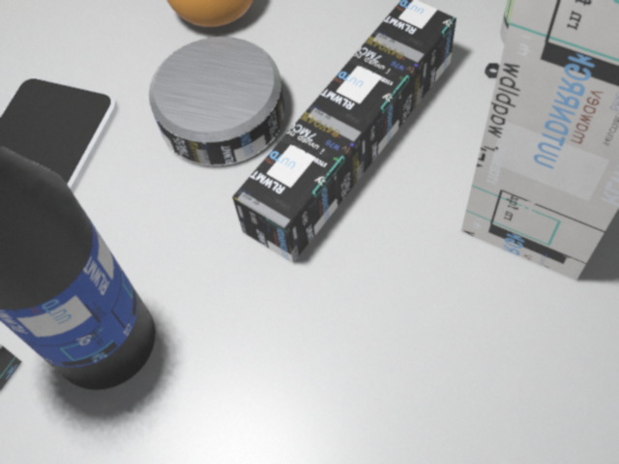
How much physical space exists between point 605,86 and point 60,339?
265 mm

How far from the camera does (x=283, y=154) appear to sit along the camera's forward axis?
436mm

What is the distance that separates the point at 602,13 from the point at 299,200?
194 mm

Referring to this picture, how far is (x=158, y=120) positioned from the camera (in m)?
0.470

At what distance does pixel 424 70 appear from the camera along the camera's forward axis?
0.476 metres

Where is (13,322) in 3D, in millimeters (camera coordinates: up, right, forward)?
(-40, -131, 334)

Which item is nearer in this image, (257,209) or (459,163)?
(257,209)

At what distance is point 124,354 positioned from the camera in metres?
0.399

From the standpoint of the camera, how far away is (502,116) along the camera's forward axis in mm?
349

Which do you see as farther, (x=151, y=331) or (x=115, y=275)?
(x=151, y=331)

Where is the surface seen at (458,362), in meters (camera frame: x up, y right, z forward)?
(-0.072, 0.082, 0.415)

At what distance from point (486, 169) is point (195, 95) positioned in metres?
0.191

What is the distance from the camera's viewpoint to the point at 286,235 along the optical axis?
1.377 feet

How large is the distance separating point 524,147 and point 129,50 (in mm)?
309

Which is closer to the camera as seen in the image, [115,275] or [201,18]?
[115,275]

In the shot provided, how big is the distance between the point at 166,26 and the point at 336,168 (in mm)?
204

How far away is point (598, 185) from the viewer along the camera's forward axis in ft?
1.164

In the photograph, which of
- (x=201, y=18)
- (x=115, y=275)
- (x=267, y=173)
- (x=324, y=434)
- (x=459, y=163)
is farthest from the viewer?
(x=201, y=18)

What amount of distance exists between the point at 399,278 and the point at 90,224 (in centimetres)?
18.7

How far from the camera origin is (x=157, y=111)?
0.470 meters

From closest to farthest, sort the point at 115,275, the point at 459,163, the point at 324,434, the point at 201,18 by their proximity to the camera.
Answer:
the point at 115,275 < the point at 324,434 < the point at 459,163 < the point at 201,18

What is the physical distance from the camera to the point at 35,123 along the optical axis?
0.504 metres

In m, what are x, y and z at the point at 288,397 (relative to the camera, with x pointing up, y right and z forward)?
(-0.091, -0.011, 0.412)
